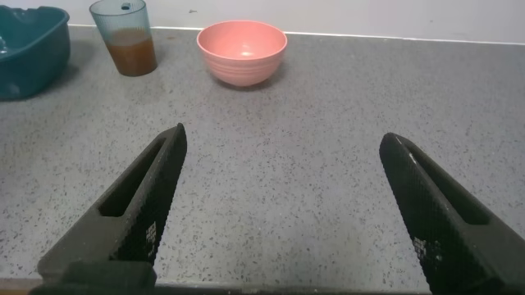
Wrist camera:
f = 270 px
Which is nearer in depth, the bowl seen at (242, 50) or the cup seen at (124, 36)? cup
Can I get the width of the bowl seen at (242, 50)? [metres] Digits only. 0.123
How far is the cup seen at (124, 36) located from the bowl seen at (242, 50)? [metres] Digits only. 0.201
